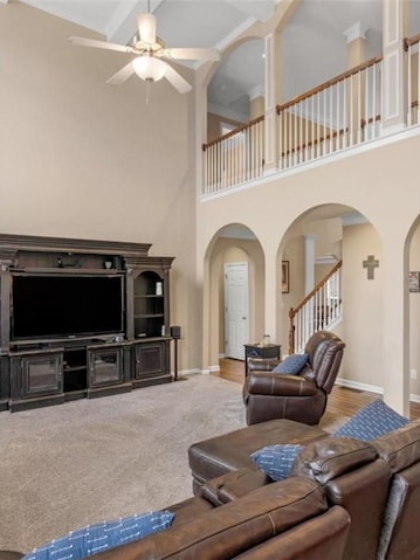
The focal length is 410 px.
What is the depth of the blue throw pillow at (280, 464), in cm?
183.0
